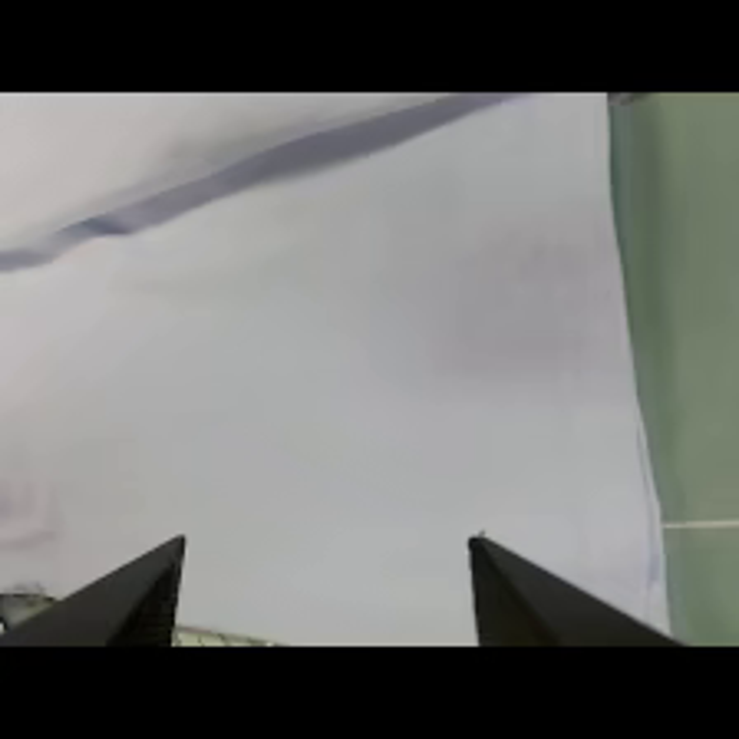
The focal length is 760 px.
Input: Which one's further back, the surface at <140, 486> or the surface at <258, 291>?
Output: the surface at <140, 486>
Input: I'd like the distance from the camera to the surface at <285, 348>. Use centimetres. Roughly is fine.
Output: roughly 28 centimeters
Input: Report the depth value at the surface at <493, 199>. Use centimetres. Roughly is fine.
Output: roughly 22 centimeters
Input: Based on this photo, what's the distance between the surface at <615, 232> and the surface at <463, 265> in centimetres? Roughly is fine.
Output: roughly 5 centimeters
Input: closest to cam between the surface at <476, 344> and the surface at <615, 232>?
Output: the surface at <615, 232>
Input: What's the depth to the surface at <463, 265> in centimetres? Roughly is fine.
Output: roughly 23 centimeters
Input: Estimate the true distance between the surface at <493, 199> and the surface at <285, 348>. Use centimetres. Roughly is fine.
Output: roughly 10 centimeters
